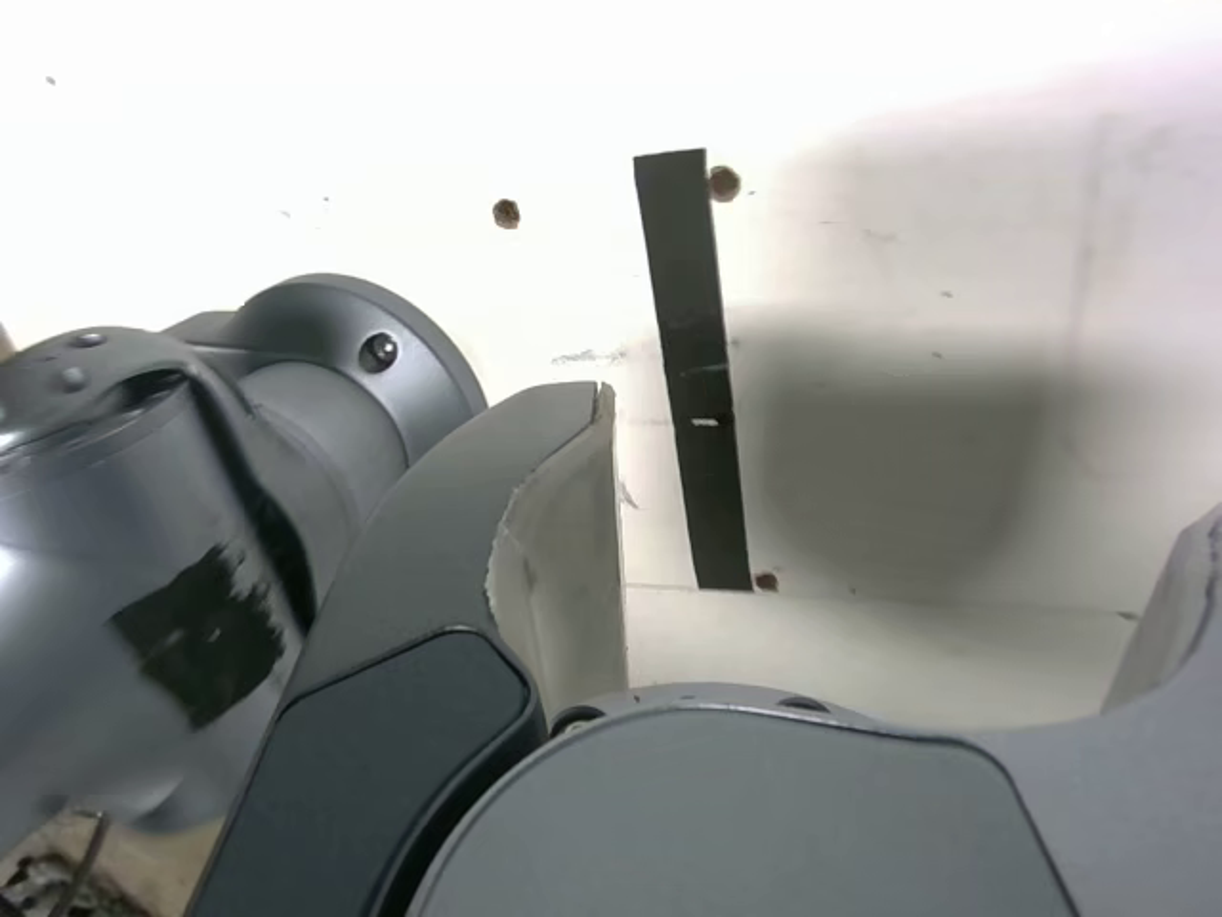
**How wide must the gripper open to fit around the straight black tape strip?**
0.019 m

**Who's farther from the camera here, the grey arm housing or the straight black tape strip?**
the straight black tape strip

**Measure how far the straight black tape strip @ column 690, row 365 and the grey arm housing @ column 113, row 554 are from each other.**
0.156 m

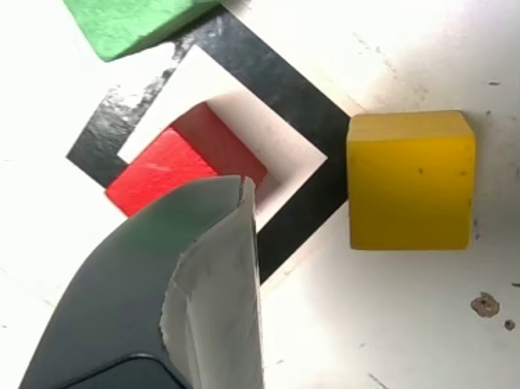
**How wide must the gripper open to fit around the yellow cube @ column 409, row 178?**
0.040 m

**Measure how far the red cube @ column 182, row 161 and the yellow cube @ column 409, row 178 are from each other.**
0.078 m

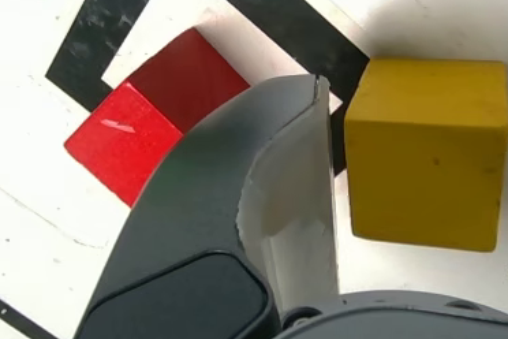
**Measure how far the red cube @ column 152, row 130 and the yellow cube @ column 426, row 153 are from each other.**
0.077 m

